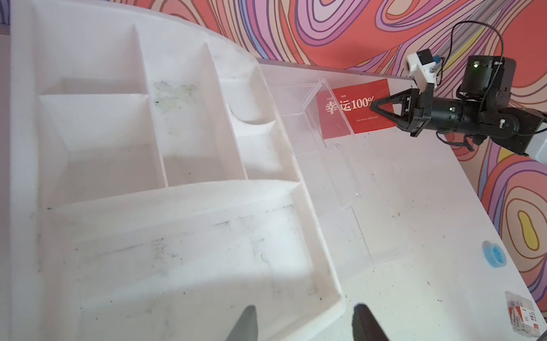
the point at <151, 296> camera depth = 179 mm.
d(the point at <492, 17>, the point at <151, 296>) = 948 mm.
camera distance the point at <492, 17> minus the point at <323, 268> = 450 mm.
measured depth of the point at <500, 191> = 672 mm.
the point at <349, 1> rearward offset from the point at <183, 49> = 347 mm.
